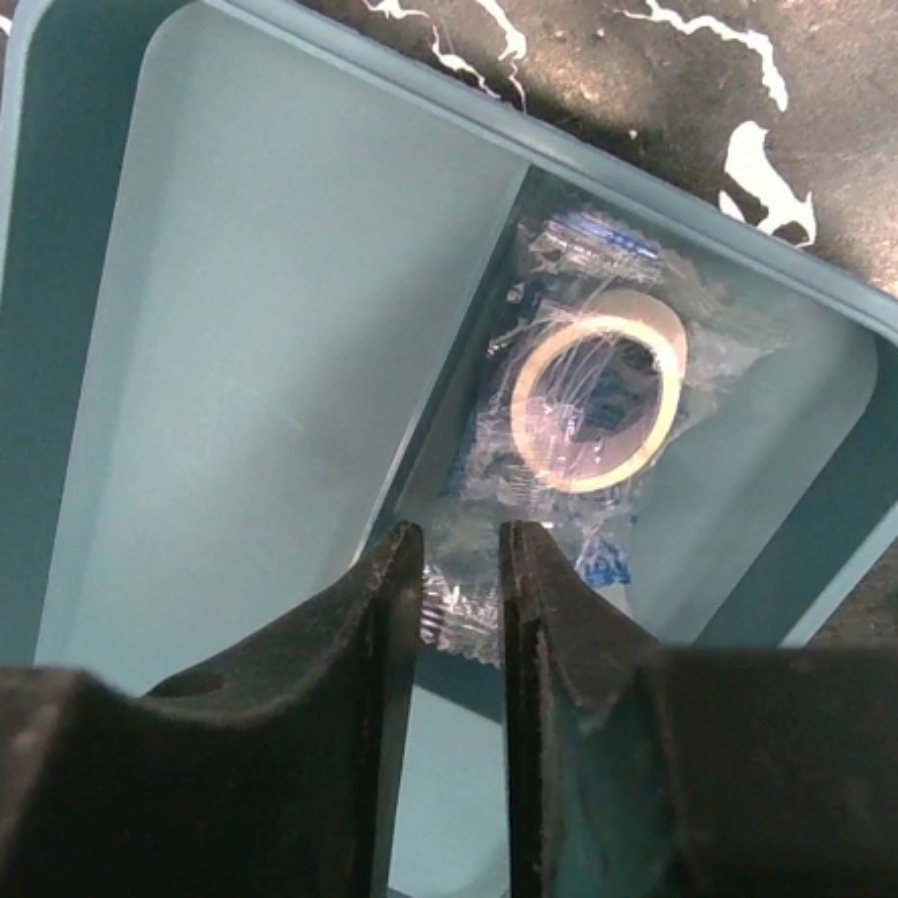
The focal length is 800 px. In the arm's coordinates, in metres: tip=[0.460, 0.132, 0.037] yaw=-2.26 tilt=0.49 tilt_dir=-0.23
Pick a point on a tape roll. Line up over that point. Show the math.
Tape roll: pixel (630, 316)
Where the gripper would land: (470, 515)
Gap right in the image ≈ 0.028 m
Gap up in the image ≈ 0.044 m
Image right, in the arm's axes = (cos(yaw), sin(yaw)) = (cos(-2.26), sin(-2.26)) = (-0.636, -0.772)
Image up, in the arm's axes = (-sin(yaw), cos(yaw)) = (0.772, -0.636)
Move = gap right · image right + gap up · image up = 0.028 · (-0.636, -0.772) + 0.044 · (0.772, -0.636) = (0.016, -0.050) m
New position = tip + move = (0.460, 0.132) + (0.016, -0.050) = (0.476, 0.082) m
Distance to move = √(0.016² + (-0.050)²) = 0.052 m
Already lined up (within 0.02 m)? 0.052 ≥ 0.02, so no
